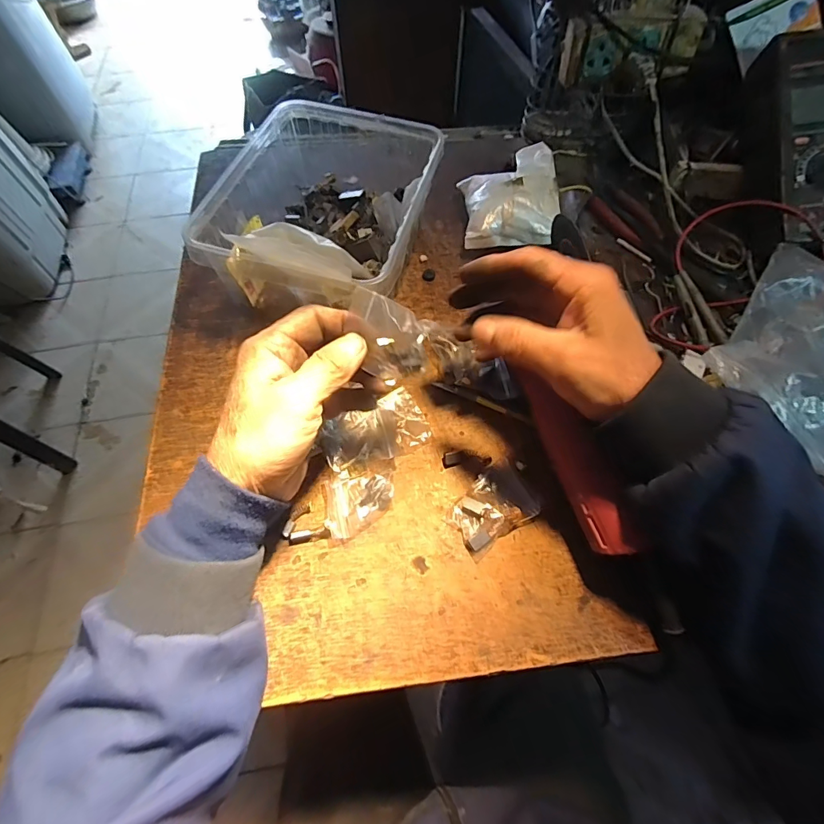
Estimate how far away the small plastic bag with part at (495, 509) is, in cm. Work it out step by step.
Opposite edges: (458, 530), (526, 482)
True span ≈ 6.6 cm
Span in pixels = √((526 - 458)² + (530 - 482)²) = 83 px
Focal length ≈ 430 px
Depth = focal length × true span / span in pixels = 430 × 6.6 / 83 = 34.2 cm
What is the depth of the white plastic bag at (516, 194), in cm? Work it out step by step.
Opposite edges: (538, 142), (538, 246)
True span ≈ 11.4 cm
Span in pixels = 246 - 142 = 104 px
Depth = focal length × true span / span in pixels = 430 × 11.4 / 104 = 47.1 cm
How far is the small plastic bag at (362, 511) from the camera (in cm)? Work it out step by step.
Opposite edges: (326, 498), (392, 498)
True span ≈ 5.1 cm
Span in pixels = 392 - 326 = 66 px
Depth = focal length × true span / span in pixels = 430 × 5.1 / 66 = 33.2 cm
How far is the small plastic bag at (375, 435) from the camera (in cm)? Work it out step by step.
Opposite edges: (322, 454), (422, 410)
True span ≈ 9.1 cm
Span in pixels = √((422 - 322)² + (454 - 410)²) = 109 px
Depth = focal length × true span / span in pixels = 430 × 9.1 / 109 = 35.9 cm
